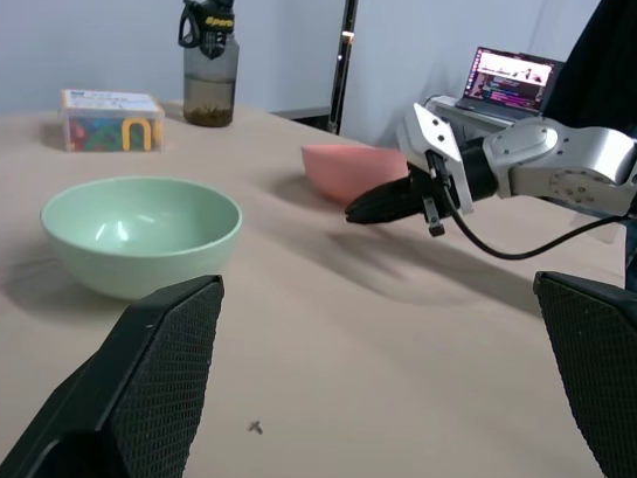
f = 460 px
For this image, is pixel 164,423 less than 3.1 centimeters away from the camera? No
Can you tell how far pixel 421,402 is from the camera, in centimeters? Roughly 26.7 centimeters from the viewpoint.
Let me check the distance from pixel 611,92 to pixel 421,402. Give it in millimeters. Somewhere around 823 millimeters.
